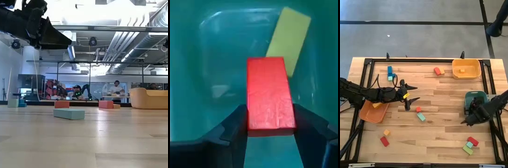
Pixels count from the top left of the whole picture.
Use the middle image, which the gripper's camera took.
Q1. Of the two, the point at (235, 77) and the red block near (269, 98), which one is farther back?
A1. point at (235, 77)

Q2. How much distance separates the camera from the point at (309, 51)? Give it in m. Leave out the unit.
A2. 0.159

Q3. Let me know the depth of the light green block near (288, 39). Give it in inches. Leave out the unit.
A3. 5.7

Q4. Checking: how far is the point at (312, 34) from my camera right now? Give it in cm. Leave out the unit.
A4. 15.7

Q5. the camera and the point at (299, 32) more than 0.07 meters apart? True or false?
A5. True

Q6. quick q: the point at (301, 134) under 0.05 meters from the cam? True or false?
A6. False

